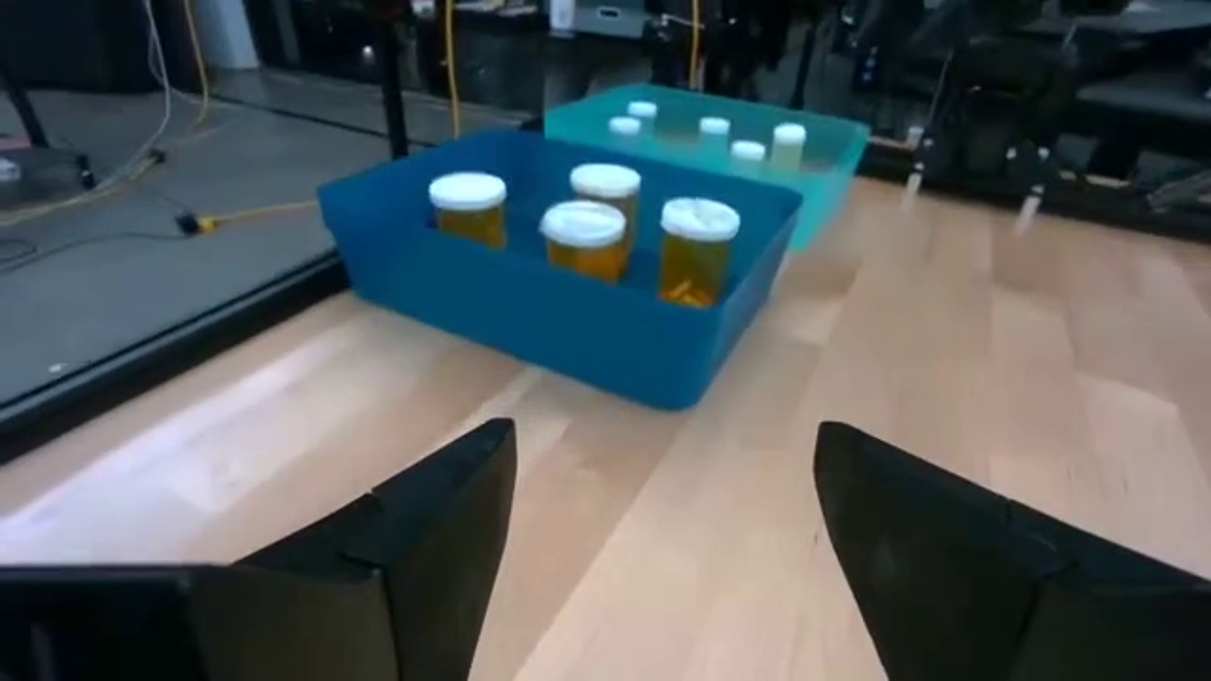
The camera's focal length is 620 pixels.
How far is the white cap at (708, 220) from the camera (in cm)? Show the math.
Actual size ~ 4.5 cm
Edge pixels: (663, 220), (738, 220)
Apparent size = 738 - 663 = 75 px
Distance = focal length * actual size / apparent size = 620 * 4.5 / 75 = 37.2 cm
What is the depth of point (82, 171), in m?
2.543
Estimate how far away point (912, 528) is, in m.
0.074
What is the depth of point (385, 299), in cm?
37.4
